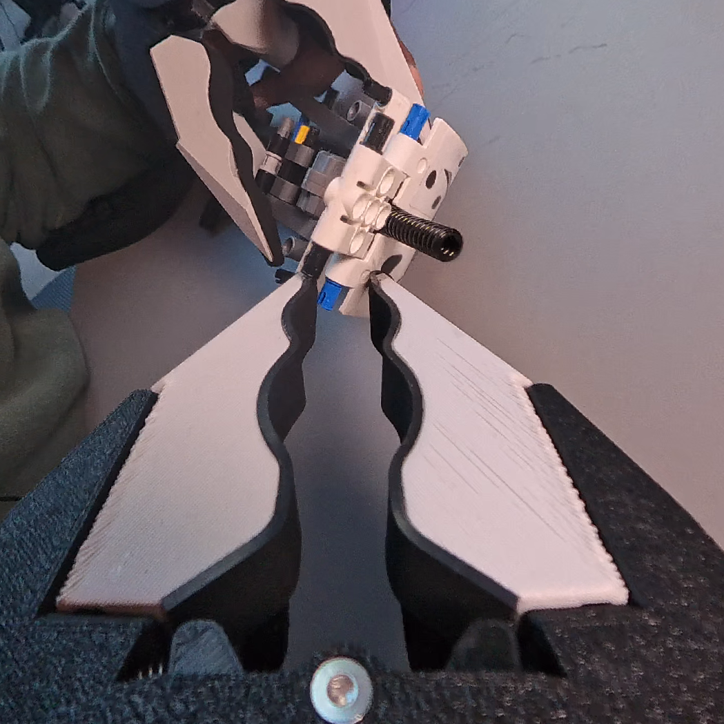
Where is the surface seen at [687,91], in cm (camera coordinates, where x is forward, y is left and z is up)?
(20.1, -11.9, 10.0)

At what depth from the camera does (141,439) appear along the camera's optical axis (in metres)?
0.084

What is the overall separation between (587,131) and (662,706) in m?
0.213

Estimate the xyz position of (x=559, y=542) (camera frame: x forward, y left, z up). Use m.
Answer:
(0.072, -0.025, -0.022)

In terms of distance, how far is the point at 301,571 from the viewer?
20.6 centimetres

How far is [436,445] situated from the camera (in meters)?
0.085

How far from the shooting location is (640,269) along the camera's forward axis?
18.4cm

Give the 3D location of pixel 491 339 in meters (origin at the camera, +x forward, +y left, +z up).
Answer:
(0.204, -0.047, 0.009)

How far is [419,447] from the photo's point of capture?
0.085m

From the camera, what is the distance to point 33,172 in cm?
36.5

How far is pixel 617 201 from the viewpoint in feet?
0.653

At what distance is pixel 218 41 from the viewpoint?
236mm

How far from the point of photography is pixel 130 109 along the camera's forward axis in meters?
0.333
